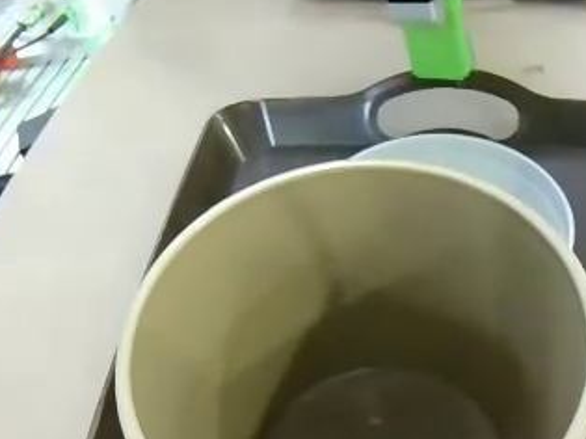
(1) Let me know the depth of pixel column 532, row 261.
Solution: Approx. 12.1 centimetres.
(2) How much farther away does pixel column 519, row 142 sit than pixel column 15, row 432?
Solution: Approx. 7.4 centimetres.
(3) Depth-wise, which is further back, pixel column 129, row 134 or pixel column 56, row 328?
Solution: Pixel column 129, row 134.
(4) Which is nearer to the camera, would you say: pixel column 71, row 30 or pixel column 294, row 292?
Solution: Pixel column 294, row 292.
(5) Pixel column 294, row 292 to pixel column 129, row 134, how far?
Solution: Approx. 34.2 centimetres.
